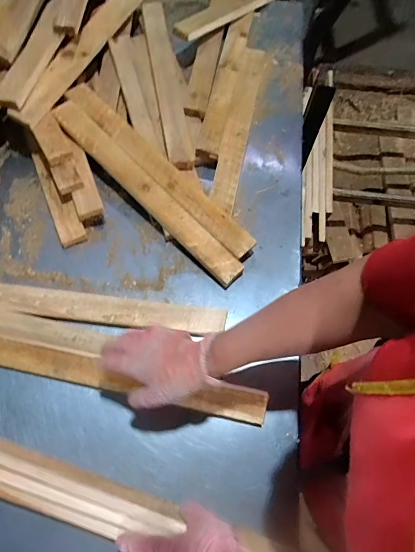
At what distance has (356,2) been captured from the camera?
2.27 meters

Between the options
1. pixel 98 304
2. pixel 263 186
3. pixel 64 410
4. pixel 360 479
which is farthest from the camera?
pixel 263 186

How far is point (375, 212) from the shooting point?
1.22 metres

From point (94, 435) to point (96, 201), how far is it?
1.437 ft

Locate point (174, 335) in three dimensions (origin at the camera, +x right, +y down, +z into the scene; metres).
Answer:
(-0.046, 0.085, 0.474)

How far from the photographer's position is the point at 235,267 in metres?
0.66

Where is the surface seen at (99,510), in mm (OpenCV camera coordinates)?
(-149, 325, 441)

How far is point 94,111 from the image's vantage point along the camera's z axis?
0.79 meters

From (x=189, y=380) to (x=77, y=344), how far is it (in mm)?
242

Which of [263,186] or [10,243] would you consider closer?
[10,243]

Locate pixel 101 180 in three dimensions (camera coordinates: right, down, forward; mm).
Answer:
(-225, -192, 776)

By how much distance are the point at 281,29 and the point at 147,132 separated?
0.51m

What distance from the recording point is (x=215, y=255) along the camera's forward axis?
0.68 metres

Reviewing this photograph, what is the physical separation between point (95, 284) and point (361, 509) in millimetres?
549

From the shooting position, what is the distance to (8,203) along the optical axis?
747 millimetres

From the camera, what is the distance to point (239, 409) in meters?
0.54

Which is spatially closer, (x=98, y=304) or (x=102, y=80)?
(x=98, y=304)

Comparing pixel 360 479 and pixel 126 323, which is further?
pixel 126 323

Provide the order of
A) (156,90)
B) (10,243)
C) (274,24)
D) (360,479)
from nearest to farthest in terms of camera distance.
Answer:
(360,479) < (10,243) < (156,90) < (274,24)

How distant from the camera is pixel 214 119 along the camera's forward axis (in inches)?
33.02

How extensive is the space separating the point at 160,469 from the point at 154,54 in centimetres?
92.2

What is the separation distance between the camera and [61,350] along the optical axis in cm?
56.0

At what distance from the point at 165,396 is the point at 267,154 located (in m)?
0.61
